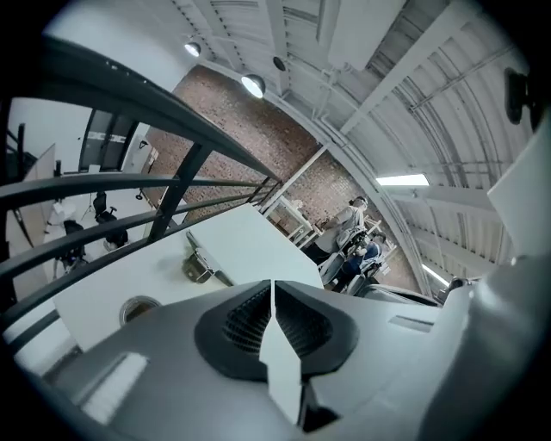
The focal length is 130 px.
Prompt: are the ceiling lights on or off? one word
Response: on

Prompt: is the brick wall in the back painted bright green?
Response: no, the brick wall is a reddish brown.

Prompt: what depth is point <272, 198> at
Response: About 3.20 m

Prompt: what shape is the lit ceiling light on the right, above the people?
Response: a long rectangle

Prompt: Identify whichever of point <343, 120> and point <309, 279> lies farther from the camera.
Response: Point <343, 120>

Prompt: How far is the spot at <199, 263> away from point <344, 158>?
Response: About 3.61 m

